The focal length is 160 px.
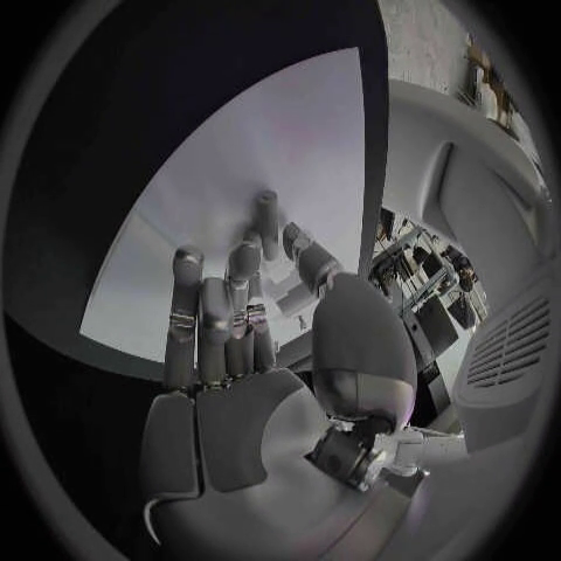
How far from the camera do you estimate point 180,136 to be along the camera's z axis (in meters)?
0.066

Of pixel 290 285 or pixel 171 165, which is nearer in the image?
pixel 171 165

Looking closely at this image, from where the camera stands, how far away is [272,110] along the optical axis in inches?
2.77

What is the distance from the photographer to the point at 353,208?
5.66 inches

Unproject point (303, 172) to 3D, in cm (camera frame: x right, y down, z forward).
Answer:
(2.0, -6.3, 10.3)

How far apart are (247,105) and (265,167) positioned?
35mm

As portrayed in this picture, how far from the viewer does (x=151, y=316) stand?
0.463 feet

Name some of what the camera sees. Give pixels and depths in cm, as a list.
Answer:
- board (233, 175): 9.0 cm

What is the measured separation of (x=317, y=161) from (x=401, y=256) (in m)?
1.318

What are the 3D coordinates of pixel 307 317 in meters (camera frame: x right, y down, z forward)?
(0.060, 0.057, 0.288)

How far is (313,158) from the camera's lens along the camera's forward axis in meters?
0.098

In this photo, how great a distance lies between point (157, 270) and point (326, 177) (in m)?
0.153

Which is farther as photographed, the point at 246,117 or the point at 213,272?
the point at 213,272

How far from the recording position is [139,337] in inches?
6.32

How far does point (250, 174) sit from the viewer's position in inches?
3.69

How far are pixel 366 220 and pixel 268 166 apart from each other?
0.140 metres

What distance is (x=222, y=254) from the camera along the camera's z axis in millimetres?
128

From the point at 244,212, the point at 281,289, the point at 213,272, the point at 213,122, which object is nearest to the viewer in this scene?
the point at 213,122
